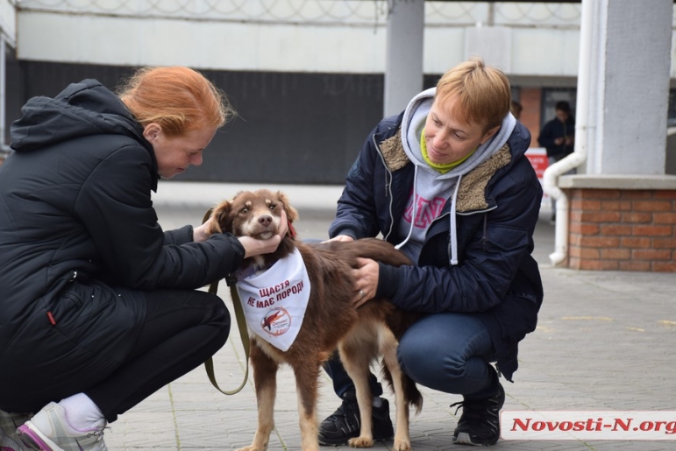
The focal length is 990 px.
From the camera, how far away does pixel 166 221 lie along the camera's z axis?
640 inches

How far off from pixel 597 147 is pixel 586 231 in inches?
37.2

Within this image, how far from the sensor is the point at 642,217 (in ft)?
35.8

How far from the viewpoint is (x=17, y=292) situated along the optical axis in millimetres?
3484

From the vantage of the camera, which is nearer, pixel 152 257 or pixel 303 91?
pixel 152 257

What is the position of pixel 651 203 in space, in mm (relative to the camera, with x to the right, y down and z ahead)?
(3424, -240, 10876)

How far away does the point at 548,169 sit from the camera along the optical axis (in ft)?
38.1

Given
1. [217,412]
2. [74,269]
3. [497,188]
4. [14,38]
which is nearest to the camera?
[74,269]

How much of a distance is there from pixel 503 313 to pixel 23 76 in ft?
110

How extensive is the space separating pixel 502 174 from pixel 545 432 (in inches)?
48.0

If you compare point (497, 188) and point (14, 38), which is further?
point (14, 38)

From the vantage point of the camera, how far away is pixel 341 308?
171 inches

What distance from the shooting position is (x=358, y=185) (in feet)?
15.8

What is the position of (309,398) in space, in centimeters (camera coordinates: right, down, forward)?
(-12, 74, 424)

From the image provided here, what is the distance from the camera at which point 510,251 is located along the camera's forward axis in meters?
4.40

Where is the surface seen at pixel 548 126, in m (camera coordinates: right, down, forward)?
(4.02, -1.89, 18.98)

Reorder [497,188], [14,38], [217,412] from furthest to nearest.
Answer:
1. [14,38]
2. [217,412]
3. [497,188]

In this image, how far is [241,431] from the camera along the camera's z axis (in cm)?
482

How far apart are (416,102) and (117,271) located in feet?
5.59

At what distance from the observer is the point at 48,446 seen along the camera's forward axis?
3.63 metres

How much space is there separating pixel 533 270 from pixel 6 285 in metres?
2.34

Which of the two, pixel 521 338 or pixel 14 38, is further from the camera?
pixel 14 38

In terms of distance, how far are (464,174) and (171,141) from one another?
136 centimetres
